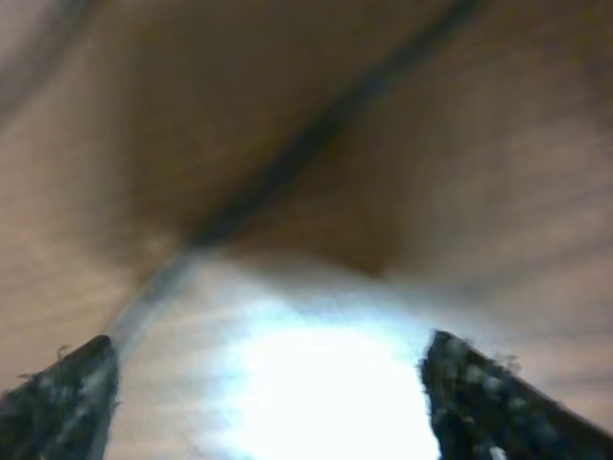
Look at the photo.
- camera to pixel column 376, row 157 distance pls
No need to be exact. Tell me briefly.
- Approximately 5 inches.
- Could you check if pixel column 528, row 316 is closer to the camera than 10 inches?
- yes
- Range to pixel column 231, row 357? No need to be exact. Tell me briefly.
- Roughly 5 inches.
